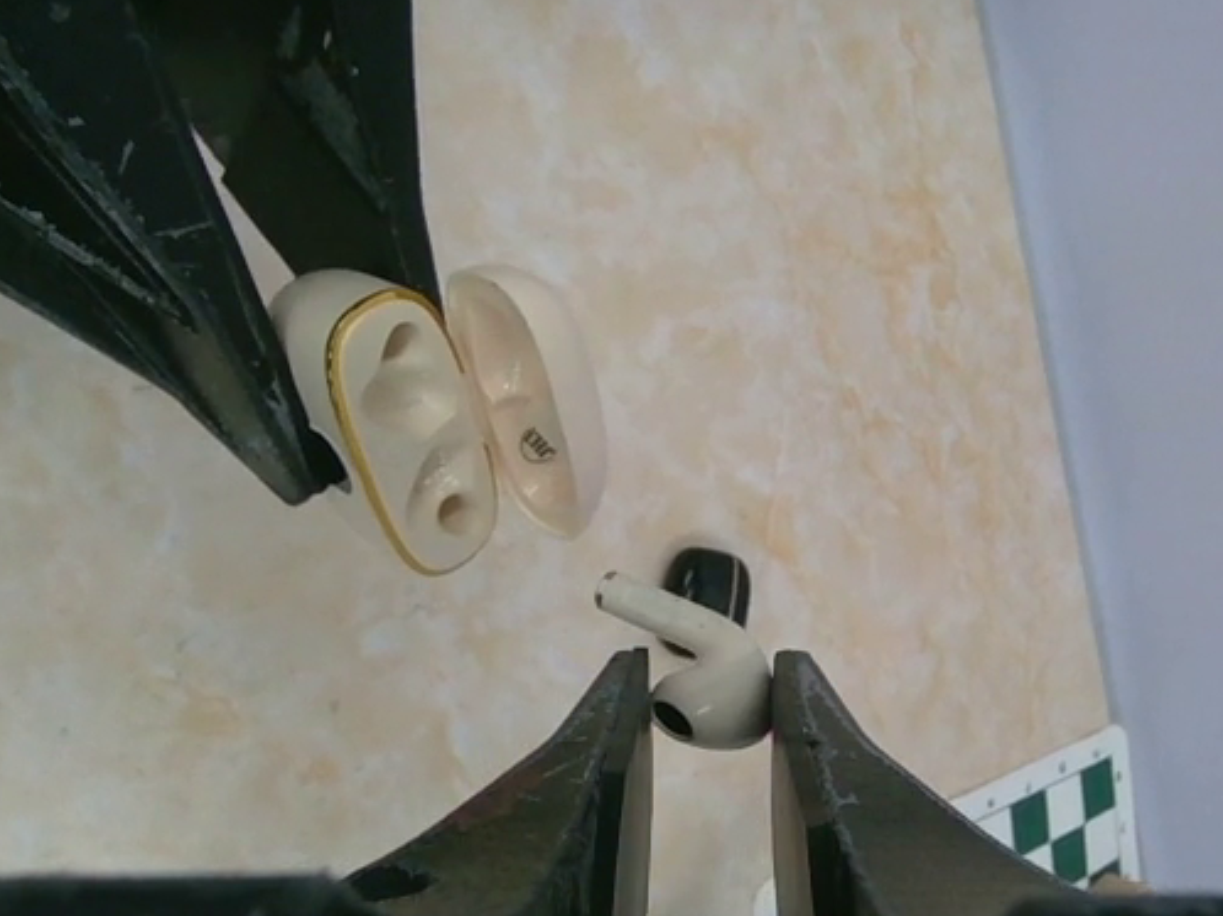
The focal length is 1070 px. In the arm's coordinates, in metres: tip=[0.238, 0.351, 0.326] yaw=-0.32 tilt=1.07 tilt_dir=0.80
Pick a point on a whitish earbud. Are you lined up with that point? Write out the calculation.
Whitish earbud: pixel (710, 708)
Spot straight below the gripper: (716, 664)
Error right in the picture: about -0.006 m
Error up in the picture: about -0.005 m
Picture right, in the arm's axes = (cos(yaw), sin(yaw)) = (cos(-0.32), sin(-0.32)) = (0.949, -0.315)
Picture up, in the arm's axes = (-sin(yaw), cos(yaw)) = (0.315, 0.949)
Move = error right * picture right + error up * picture up = -0.006 * (0.949, -0.315) + (-0.005) * (0.315, 0.949) = (-0.007, -0.003) m
Goal = tip + move = (0.238, 0.351) + (-0.007, -0.003) = (0.231, 0.348) m
Length of the move = sqrt((-0.007)^2 + (-0.003)^2) = 0.008 m
Lined up (within 0.02 m)? 0.008 < 0.02, so yes
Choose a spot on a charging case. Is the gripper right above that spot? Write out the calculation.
Charging case: pixel (450, 399)
Spot straight below the gripper: (716, 664)
Error right in the picture: about -0.019 m
Error up in the picture: about 0.040 m
Picture right, in the arm's axes = (cos(yaw), sin(yaw)) = (cos(-0.32), sin(-0.32)) = (0.949, -0.315)
Picture up, in the arm's axes = (-sin(yaw), cos(yaw)) = (0.315, 0.949)
Move = error right * picture right + error up * picture up = -0.019 * (0.949, -0.315) + 0.040 * (0.315, 0.949) = (-0.005, 0.044) m
Goal = tip + move = (0.238, 0.351) + (-0.005, 0.044) = (0.233, 0.395) m
Length of the move = sqrt((-0.005)^2 + 0.044^2) = 0.044 m
Lined up (within 0.02 m)? 0.044 >= 0.02, so no
